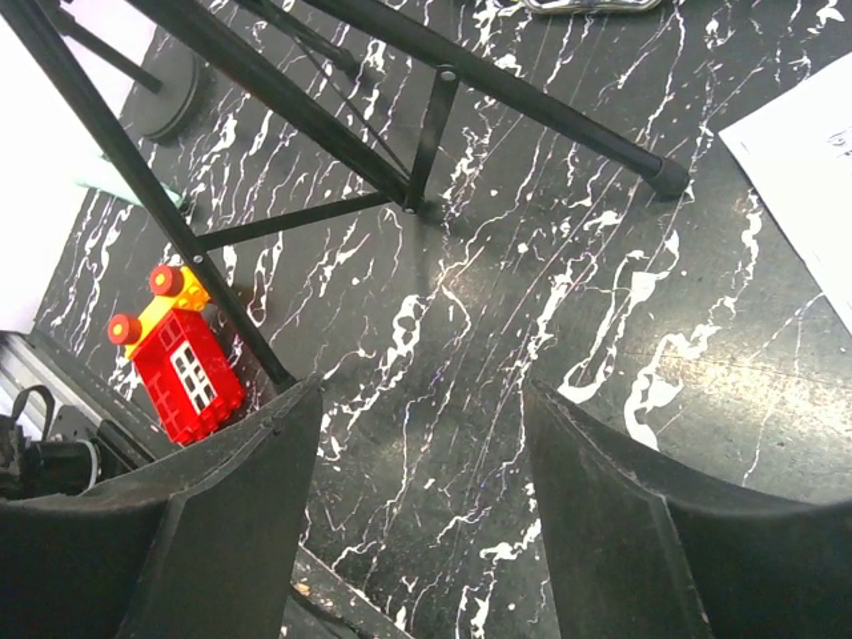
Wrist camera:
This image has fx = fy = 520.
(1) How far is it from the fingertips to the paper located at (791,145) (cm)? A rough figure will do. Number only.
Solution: 26
